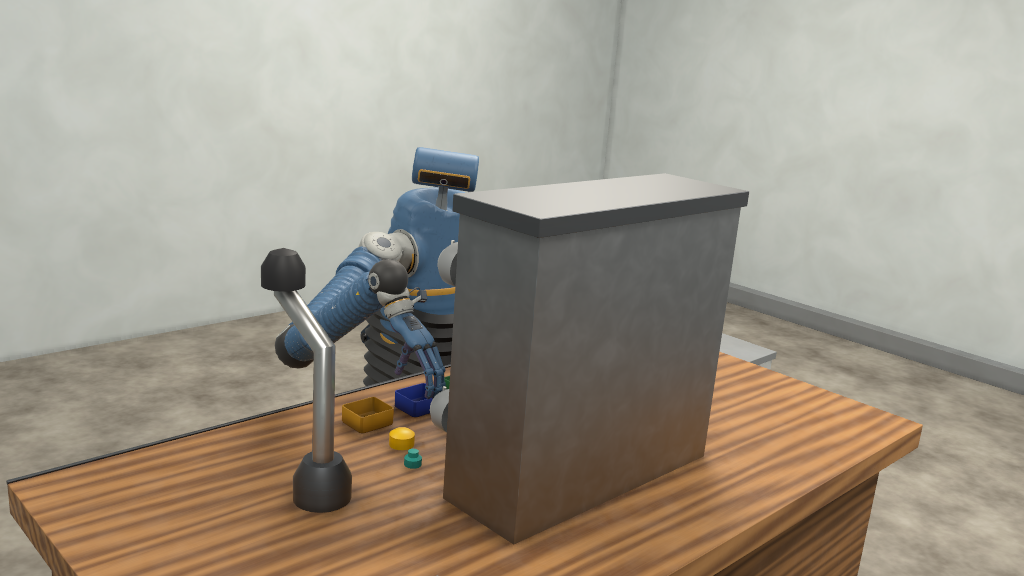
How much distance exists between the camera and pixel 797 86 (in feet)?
19.798

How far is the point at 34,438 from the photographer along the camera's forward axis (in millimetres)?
3798

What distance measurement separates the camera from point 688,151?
22.103 ft

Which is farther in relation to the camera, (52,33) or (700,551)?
(52,33)

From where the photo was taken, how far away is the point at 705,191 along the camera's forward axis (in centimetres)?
196.7

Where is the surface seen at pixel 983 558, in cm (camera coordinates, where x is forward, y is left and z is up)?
(345.0, -179.7, -103.1)

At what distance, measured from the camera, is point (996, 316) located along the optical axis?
533.6 centimetres

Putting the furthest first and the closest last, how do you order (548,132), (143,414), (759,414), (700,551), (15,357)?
1. (548,132)
2. (15,357)
3. (143,414)
4. (759,414)
5. (700,551)

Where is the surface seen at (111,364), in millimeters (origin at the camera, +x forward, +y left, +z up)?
(4604, 2037, -389)

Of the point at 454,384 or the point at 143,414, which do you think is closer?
the point at 454,384

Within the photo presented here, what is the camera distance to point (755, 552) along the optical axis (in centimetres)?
211.7

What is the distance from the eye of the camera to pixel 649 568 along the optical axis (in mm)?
1726

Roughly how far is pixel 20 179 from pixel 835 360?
15.011 feet

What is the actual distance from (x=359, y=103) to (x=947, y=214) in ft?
11.925

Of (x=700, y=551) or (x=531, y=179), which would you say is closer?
(x=700, y=551)

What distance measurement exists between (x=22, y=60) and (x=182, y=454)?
10.109ft

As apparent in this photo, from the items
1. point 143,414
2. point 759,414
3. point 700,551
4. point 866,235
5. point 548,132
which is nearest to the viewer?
point 700,551

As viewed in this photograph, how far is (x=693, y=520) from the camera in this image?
1908 mm

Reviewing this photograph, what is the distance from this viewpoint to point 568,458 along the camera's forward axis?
181.8cm

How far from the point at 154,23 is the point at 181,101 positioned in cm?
41.4

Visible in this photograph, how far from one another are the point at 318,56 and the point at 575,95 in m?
2.271

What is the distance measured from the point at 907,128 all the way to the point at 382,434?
4539 mm

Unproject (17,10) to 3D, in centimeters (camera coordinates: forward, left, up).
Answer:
(418.1, 228.4, 128.2)
